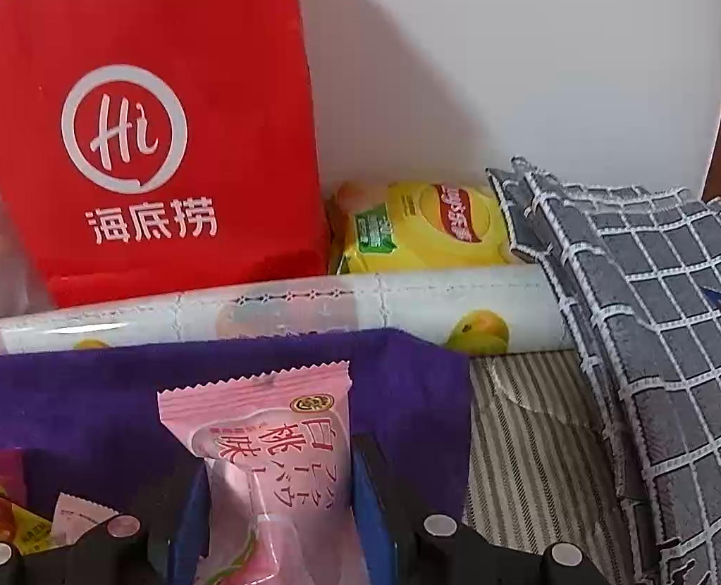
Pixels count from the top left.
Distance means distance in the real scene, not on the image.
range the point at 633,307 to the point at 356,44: 10.4 in
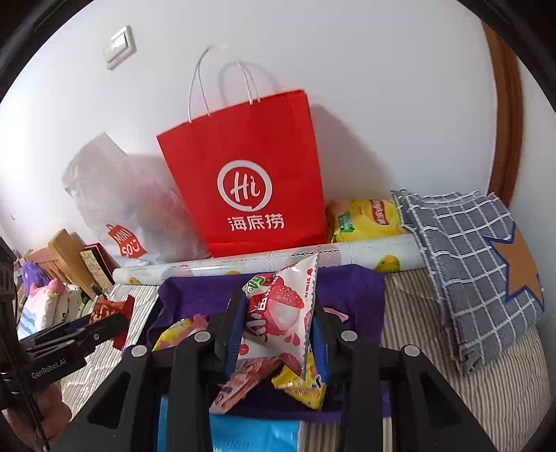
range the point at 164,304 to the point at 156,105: 15.2 in
